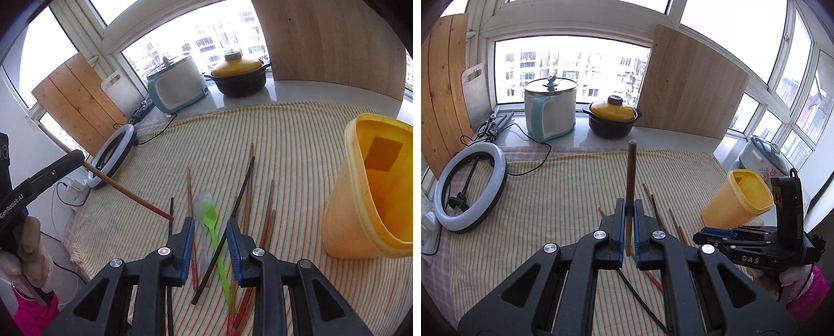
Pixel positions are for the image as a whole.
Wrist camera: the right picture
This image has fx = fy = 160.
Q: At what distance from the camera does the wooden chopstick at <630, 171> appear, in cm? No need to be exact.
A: The camera is 11 centimetres from the wooden chopstick at <630, 171>.
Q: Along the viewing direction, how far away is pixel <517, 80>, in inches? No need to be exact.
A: Estimated at 18 inches.
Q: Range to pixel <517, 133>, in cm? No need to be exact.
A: Its depth is about 42 centimetres.
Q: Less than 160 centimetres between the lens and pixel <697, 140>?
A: yes
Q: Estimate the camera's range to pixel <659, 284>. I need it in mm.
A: Around 217 millimetres.
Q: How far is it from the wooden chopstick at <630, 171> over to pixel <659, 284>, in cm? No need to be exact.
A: My estimate is 24 centimetres.
